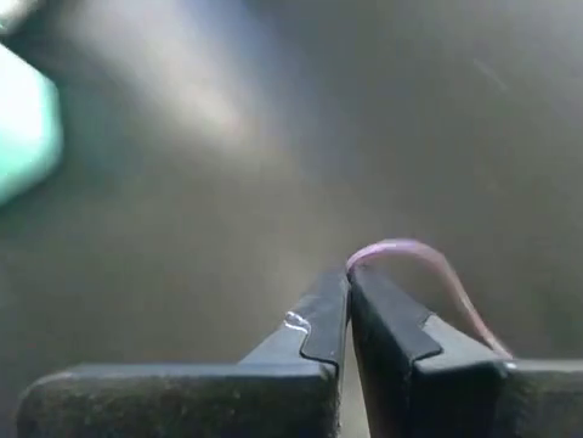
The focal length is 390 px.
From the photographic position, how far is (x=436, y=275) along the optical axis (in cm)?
17.5

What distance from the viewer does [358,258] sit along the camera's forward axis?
0.631ft

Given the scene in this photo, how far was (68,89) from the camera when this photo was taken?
32.3 cm

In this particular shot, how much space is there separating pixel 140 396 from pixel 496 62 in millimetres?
210

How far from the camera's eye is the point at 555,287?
155 mm

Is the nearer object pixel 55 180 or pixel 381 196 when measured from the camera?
pixel 381 196

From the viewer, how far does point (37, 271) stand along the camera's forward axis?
0.288 m

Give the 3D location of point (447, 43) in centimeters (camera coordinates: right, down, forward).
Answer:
(8.1, -9.1, 19.9)

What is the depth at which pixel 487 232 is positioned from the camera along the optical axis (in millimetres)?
170

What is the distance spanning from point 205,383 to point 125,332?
0.765ft

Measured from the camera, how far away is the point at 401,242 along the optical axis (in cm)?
18.5

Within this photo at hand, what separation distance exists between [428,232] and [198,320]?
0.133m

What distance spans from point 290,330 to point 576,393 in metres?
0.043

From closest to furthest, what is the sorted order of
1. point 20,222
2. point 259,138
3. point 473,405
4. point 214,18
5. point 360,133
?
point 473,405 → point 360,133 → point 259,138 → point 214,18 → point 20,222

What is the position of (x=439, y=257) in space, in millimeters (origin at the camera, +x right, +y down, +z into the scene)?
(68, 18, 177)

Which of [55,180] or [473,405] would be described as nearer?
[473,405]

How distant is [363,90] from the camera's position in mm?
212

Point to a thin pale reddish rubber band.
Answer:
[403,245]
